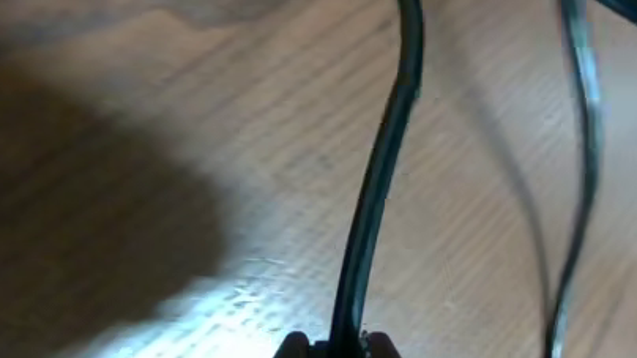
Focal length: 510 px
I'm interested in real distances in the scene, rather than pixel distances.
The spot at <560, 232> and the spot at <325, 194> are 0.112 m apart.
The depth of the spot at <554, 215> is 0.186 m.
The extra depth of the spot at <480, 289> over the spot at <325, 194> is 0.040 m.
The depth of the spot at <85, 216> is 0.095 m.
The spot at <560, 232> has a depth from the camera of 0.191 m.
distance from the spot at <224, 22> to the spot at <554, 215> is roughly 0.141 m
